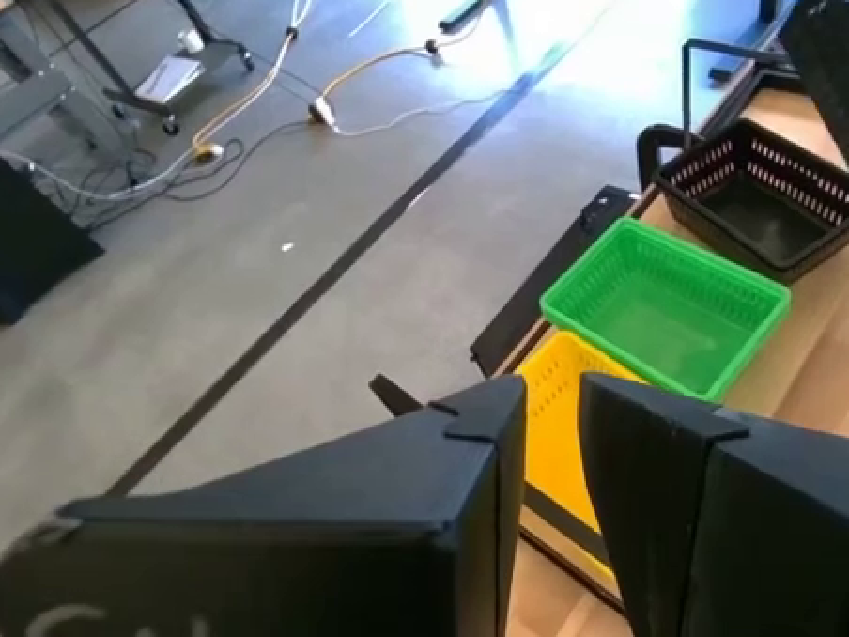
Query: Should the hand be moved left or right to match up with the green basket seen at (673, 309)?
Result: right
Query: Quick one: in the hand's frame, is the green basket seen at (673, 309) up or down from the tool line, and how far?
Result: down 129 millimeters
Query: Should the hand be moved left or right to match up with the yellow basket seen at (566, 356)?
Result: right
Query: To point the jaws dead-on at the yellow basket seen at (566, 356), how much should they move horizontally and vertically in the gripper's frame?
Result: right 48 millimeters, down 152 millimeters
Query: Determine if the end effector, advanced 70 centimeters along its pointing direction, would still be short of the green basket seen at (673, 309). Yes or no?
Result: no
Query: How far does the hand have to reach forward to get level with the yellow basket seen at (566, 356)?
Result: 355 millimeters
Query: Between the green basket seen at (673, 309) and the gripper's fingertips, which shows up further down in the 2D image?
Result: the gripper's fingertips
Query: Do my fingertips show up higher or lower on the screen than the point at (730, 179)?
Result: lower
